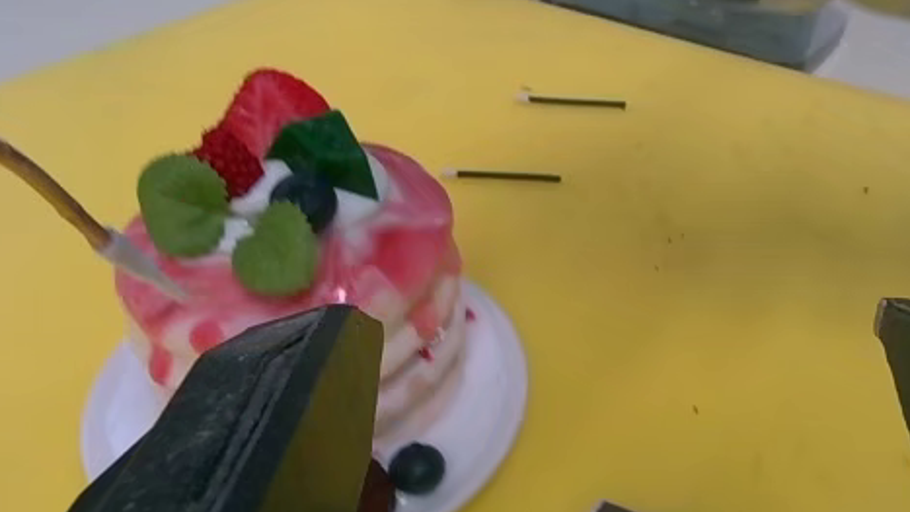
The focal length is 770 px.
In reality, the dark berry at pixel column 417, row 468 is 0.6 in wide.
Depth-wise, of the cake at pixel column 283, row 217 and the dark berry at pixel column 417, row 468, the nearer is the cake.
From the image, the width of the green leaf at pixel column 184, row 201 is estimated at 0.8 in.
